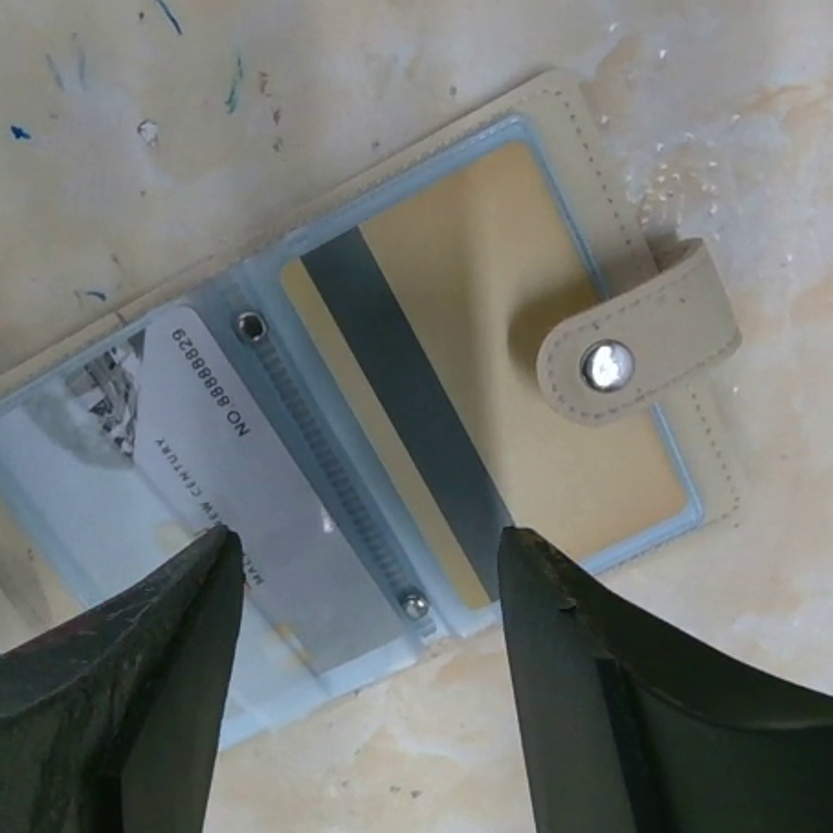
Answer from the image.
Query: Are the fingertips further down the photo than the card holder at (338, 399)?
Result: yes
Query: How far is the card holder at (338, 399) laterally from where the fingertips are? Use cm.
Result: 0.8 cm left
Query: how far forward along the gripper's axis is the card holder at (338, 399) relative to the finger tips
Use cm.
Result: ~3.0 cm
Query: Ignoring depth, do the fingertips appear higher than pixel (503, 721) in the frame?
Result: yes
